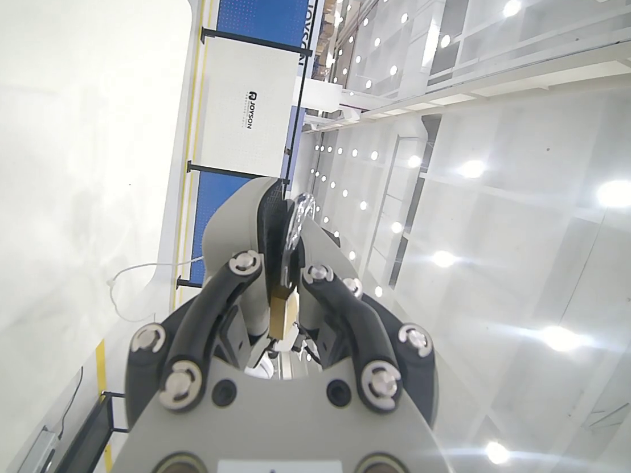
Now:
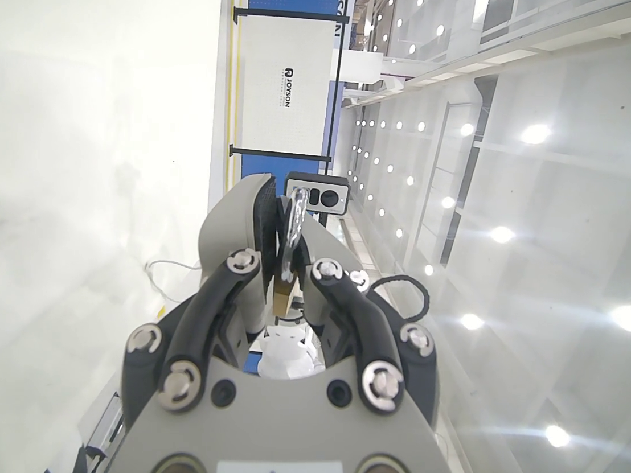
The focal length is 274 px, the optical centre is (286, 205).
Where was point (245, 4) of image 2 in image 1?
[213, 27]
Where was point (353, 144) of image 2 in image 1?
[312, 167]
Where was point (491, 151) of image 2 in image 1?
[434, 182]
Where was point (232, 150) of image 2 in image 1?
[190, 166]
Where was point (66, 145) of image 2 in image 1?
[29, 167]
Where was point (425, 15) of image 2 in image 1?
[381, 55]
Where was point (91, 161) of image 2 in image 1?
[51, 183]
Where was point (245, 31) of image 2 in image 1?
[211, 52]
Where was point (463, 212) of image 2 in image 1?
[410, 237]
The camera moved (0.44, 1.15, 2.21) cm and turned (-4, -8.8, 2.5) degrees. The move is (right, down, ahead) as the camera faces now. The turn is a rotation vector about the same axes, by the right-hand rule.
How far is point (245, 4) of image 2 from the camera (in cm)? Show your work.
In image 1: (213, 27)
Lens distortion: too large to triangulate
Depth ≈ 252.7 cm
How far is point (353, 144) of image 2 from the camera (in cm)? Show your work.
In image 1: (312, 167)
Lens distortion: small
Without the rotation = (312, 167) rotated by (4, 8.8, -2.5) degrees = (354, 144)
Shift in x = 354 − 353 = 1 px, too small to triangulate
Depth ≈ 700.8 cm
